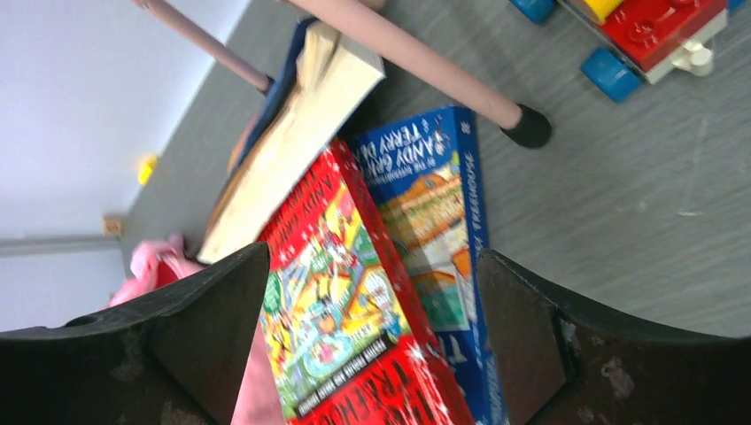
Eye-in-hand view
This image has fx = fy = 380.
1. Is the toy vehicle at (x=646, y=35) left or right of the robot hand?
Right!
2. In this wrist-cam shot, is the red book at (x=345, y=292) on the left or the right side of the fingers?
The answer is left.
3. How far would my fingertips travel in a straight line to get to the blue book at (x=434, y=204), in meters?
Around 0.10 meters to the blue book at (x=434, y=204).
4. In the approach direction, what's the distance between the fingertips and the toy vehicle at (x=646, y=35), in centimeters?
Something like 6 centimeters.
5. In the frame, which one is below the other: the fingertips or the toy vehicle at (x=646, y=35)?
The fingertips appear below the toy vehicle at (x=646, y=35) in the frame.
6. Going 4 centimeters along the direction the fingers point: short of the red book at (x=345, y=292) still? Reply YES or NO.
NO.
